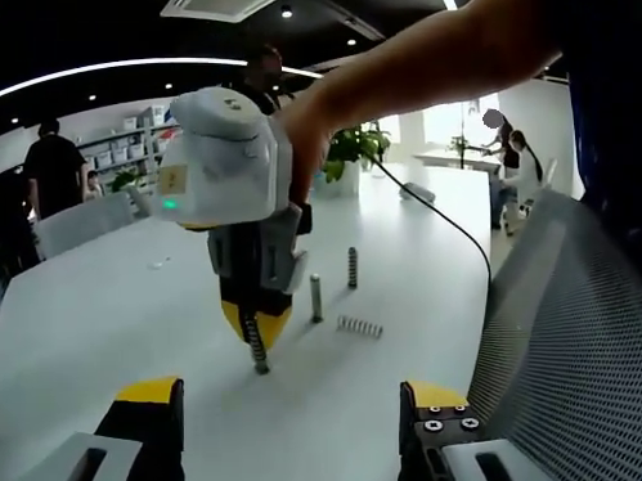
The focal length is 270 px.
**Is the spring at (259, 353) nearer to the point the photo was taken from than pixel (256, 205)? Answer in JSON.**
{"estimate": false}

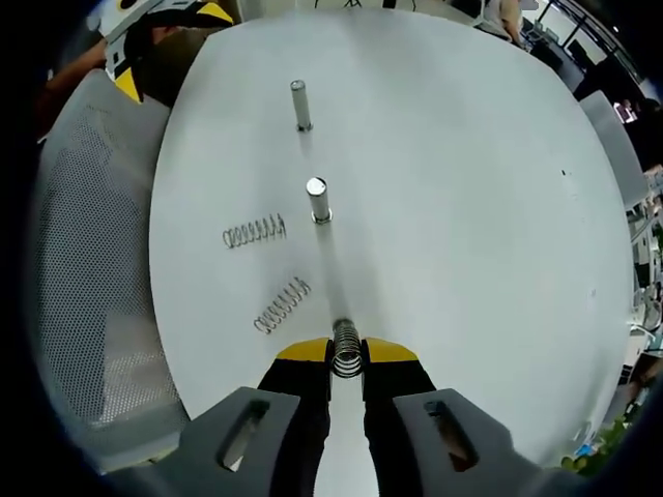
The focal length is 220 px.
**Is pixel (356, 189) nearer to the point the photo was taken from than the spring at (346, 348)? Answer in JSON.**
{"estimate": false}

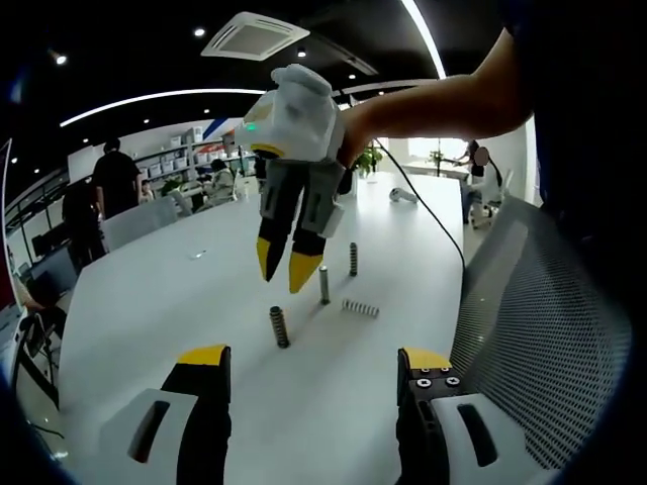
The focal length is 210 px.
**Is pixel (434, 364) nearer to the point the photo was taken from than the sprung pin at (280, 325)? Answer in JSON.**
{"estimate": true}

